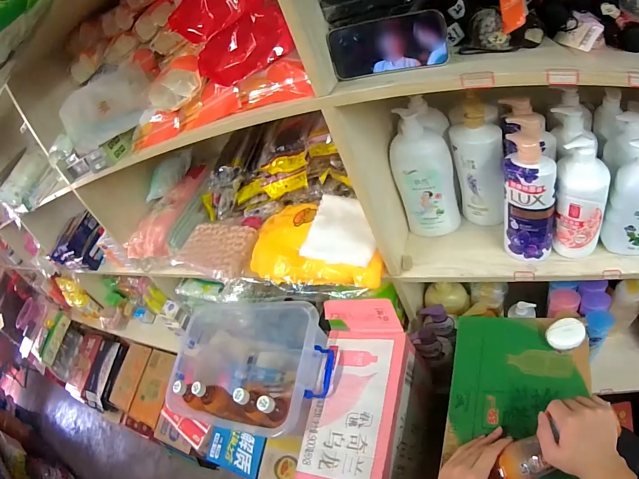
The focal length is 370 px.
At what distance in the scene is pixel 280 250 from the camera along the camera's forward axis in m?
0.743

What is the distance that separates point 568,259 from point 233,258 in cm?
72.0

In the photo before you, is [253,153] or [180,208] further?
[180,208]

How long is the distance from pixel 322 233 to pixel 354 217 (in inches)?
2.78

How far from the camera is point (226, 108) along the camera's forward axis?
1.733ft

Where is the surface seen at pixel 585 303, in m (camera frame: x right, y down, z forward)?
(0.569, 0.140, 0.629)

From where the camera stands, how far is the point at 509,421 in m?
0.430

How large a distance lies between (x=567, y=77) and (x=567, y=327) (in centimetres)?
36.7

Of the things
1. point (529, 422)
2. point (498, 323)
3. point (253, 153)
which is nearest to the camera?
point (529, 422)

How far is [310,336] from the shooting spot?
2.290ft

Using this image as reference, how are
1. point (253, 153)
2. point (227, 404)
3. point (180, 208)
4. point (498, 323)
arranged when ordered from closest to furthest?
point (498, 323) → point (227, 404) → point (253, 153) → point (180, 208)

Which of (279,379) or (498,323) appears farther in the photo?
(279,379)

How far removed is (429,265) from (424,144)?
22.5 cm

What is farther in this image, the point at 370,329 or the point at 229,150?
the point at 229,150

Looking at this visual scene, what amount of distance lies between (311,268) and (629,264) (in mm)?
613

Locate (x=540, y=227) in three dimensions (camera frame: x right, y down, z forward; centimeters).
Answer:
(36.1, -2.3, 52.1)

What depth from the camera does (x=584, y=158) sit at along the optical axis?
0.425 metres

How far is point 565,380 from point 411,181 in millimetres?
424

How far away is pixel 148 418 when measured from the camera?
1212mm

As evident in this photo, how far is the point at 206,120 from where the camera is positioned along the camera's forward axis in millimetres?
559

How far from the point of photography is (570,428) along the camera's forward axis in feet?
1.012

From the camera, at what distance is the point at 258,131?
90.8 centimetres

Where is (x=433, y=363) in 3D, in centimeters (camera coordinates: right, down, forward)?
(24.4, 27.6, 74.4)
